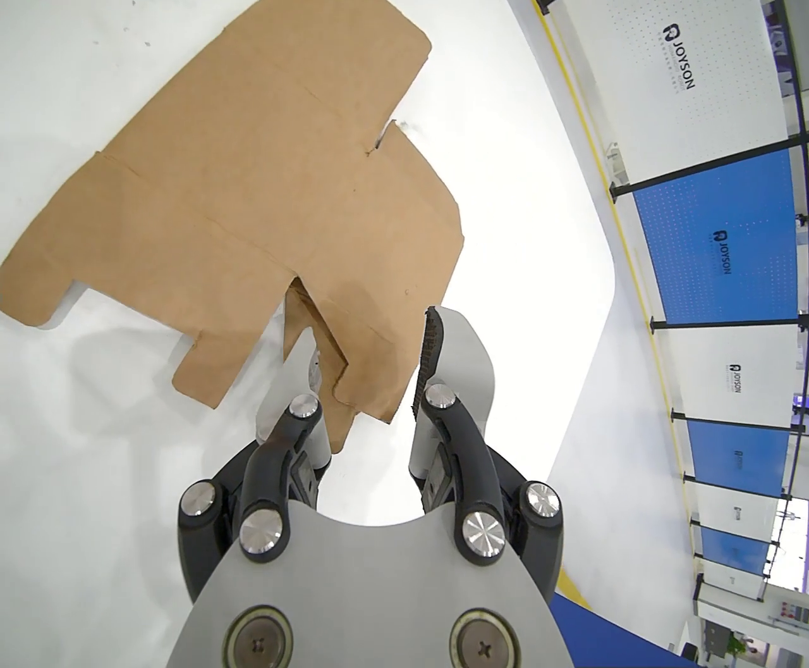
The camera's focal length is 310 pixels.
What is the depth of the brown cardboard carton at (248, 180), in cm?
14.9
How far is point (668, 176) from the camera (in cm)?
192.6
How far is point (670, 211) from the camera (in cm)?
204.3
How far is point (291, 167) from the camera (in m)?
0.145
